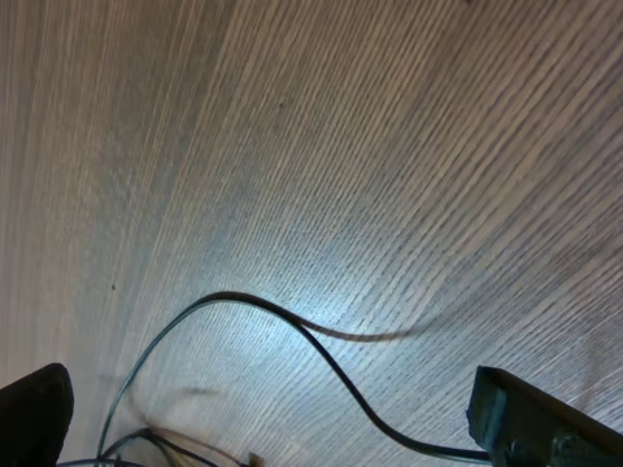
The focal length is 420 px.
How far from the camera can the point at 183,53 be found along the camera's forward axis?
7.84 inches

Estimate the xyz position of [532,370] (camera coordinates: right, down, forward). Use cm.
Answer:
(9.0, 5.6, 17.9)

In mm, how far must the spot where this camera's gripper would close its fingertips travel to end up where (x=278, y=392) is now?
165

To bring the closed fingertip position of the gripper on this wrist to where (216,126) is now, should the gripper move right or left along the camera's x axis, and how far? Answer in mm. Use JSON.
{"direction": "left", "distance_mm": 39}

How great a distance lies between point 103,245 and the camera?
0.902 ft

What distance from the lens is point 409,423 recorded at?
21.4cm

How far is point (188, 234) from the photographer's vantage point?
0.237 meters

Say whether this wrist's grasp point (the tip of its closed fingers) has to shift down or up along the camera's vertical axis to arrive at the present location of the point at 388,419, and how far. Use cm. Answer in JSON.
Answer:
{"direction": "down", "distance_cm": 6.1}

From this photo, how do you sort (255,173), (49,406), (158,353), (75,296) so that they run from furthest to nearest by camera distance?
1. (75,296)
2. (158,353)
3. (255,173)
4. (49,406)

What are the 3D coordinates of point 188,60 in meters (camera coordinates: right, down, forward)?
(-0.060, -0.084, 0.199)

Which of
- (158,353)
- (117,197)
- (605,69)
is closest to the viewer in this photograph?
(605,69)

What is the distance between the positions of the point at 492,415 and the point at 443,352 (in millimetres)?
105

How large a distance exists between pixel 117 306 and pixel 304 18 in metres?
0.229

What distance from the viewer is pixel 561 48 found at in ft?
0.461

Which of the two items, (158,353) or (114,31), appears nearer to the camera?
(114,31)

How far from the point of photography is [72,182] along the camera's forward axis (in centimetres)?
26.8

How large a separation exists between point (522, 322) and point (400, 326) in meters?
0.050

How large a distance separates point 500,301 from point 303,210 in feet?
0.302

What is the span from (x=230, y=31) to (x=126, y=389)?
27.7 cm

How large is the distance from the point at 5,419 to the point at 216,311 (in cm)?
18.1

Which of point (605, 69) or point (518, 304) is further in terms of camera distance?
point (518, 304)

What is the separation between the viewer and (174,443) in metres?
0.316

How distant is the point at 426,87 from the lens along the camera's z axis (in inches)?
6.32

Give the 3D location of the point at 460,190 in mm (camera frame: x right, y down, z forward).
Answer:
(57, -17, 168)

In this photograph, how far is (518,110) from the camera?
0.495 feet

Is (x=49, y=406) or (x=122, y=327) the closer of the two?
(x=49, y=406)

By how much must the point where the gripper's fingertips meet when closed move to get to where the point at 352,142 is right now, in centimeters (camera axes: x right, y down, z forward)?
(2.5, -7.3, 8.5)
